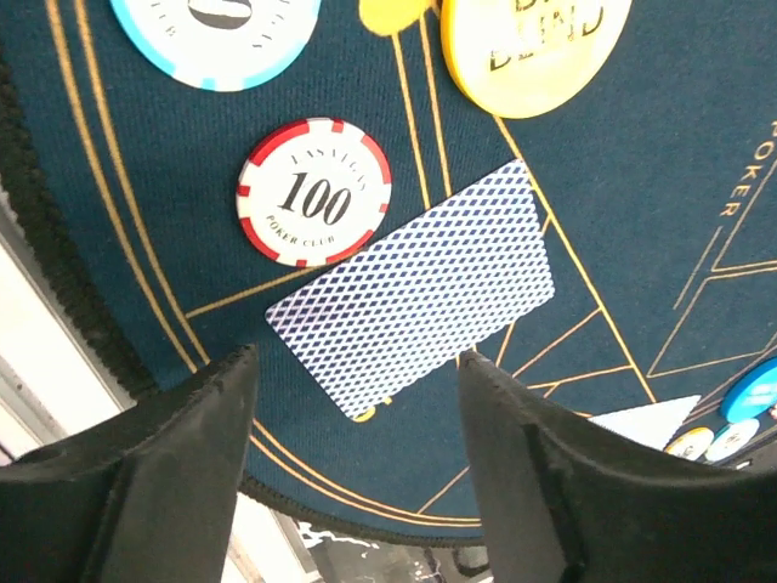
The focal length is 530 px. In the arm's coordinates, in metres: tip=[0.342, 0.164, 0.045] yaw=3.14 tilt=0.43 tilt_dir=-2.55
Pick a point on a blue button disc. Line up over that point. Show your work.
Blue button disc: pixel (753, 395)
Going straight down, the gripper lands at: (334, 321)
Error right in the image ≈ 0.253 m
Error up in the image ≈ -0.126 m
Image right, in the arm's axes = (cos(yaw), sin(yaw)) = (cos(3.14), sin(3.14)) = (-1.000, 0.002)
Image up, in the arm's axes = (-sin(yaw), cos(yaw)) = (-0.002, -1.000)
Move = error right × image right + error up × image up = 0.253 × (-1.000, 0.002) + (-0.126) × (-0.002, -1.000) = (-0.253, 0.127) m
Target = tip + move = (0.342, 0.164) + (-0.253, 0.127) = (0.089, 0.291) m
Length of the move = √((-0.253)² + 0.127²) = 0.283 m
Lined up before moving (within 0.02 m)? 0.283 ≥ 0.02, so no
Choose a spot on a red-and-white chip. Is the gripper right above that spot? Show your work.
Red-and-white chip: pixel (313, 188)
Going straight down, the gripper lands at: (334, 321)
Error right in the image ≈ -0.005 m
Error up in the image ≈ 0.047 m
Image right, in the arm's axes = (cos(yaw), sin(yaw)) = (cos(3.14), sin(3.14)) = (-1.000, 0.002)
Image up, in the arm's axes = (-sin(yaw), cos(yaw)) = (-0.002, -1.000)
Move = error right × image right + error up × image up = -0.005 × (-1.000, 0.002) + 0.047 × (-0.002, -1.000) = (0.005, -0.047) m
Target = tip + move = (0.342, 0.164) + (0.005, -0.047) = (0.347, 0.117) m
Length of the move = √(0.005² + (-0.047)²) = 0.047 m
Lined up (within 0.02 m)? 0.047 ≥ 0.02, so no
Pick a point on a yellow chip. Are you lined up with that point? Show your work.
Yellow chip: pixel (528, 47)
Going straight down, the gripper lands at: (334, 321)
Error right in the image ≈ 0.050 m
Error up in the image ≈ 0.076 m
Image right, in the arm's axes = (cos(yaw), sin(yaw)) = (cos(3.14), sin(3.14)) = (-1.000, 0.002)
Image up, in the arm's axes = (-sin(yaw), cos(yaw)) = (-0.002, -1.000)
Move = error right × image right + error up × image up = 0.050 × (-1.000, 0.002) + 0.076 × (-0.002, -1.000) = (-0.050, -0.076) m
Target = tip + move = (0.342, 0.164) + (-0.050, -0.076) = (0.292, 0.088) m
Length of the move = √((-0.050)² + (-0.076)²) = 0.091 m
Lined up (within 0.02 m)? 0.091 ≥ 0.02, so no
